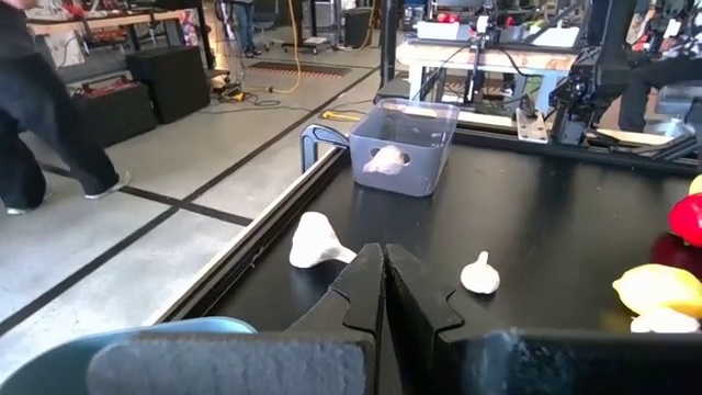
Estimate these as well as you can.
From the lens, the table located at (527, 225) is about 0.45m away.
The distance from the camera to the spot at (228, 269) is 0.36m.
The table located at (527, 225) and the spot at (344, 138) are 0.31m apart.
The direct distance between the spot at (173, 22) and the spot at (113, 290) works out to 2.94m.
